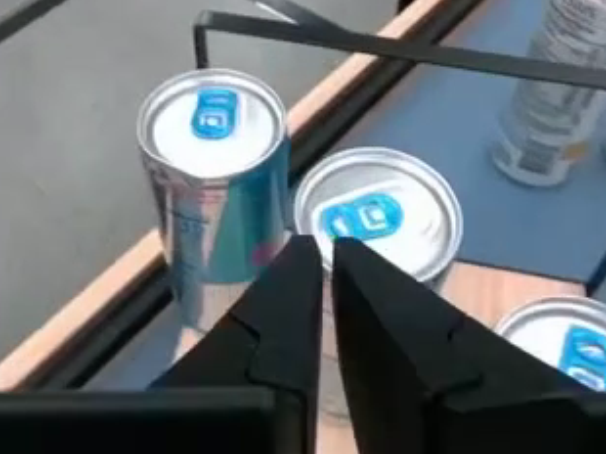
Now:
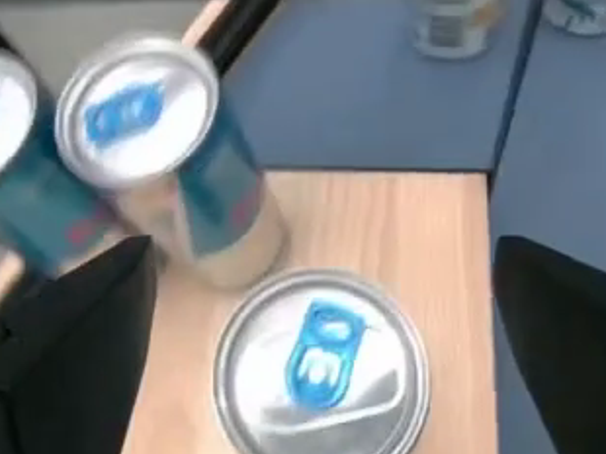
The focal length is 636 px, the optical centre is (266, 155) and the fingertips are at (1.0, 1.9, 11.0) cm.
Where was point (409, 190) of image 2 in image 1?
[512, 285]
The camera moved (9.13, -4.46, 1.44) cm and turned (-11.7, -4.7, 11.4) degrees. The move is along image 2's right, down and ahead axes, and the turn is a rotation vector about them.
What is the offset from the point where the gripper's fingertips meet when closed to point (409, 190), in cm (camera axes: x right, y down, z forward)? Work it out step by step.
Match in image 1: (512, 285)
Lens distortion: small
With the camera's turn undone = (512, 285) rotated by (11.7, 4.7, -11.4) degrees = (579, 99)
Parallax in x = 579 - 409 = 170 px
Pixels from centre = 579 - 266 = 313 px
Depth = (focal length * move right - pixels from centre * move ahead) / parallax = (636 * 9.13 - 313 * 1.44) / 170 = (5806.68 - 450.72) / 170 = 5355.96 / 170 = 31.5 cm
Right of the camera = (x - centre x) * depth / focal length = (409 - 266) * 31.5 / 636 = 7.1 cm
Down from the camera = (y - centre y) * depth / focal length = (190 - 155) * 31.5 / 636 = 1.7 cm
From the fingertips = (right, down, depth) - fingertips = (7.1, 1.7, 31.5) - (1.0, 1.9, 11.0) = (6.1, -0.2, 20.5) cm
Would the fingertips close on that exact spot? no
